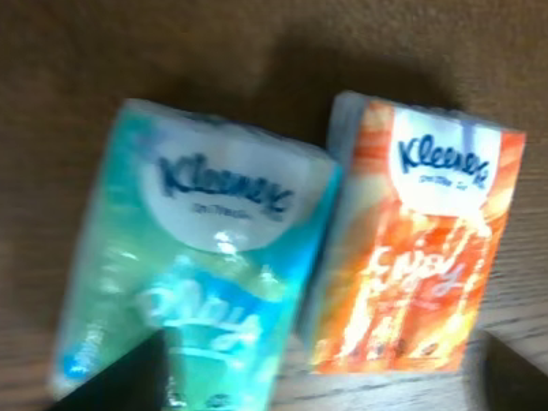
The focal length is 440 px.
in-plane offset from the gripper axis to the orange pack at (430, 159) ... 2.6 cm to the right, then 3.3 cm up
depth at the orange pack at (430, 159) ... 10.8 cm
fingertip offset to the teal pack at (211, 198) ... 2.2 cm to the left, then 3.2 cm up, then 1.0 cm forward
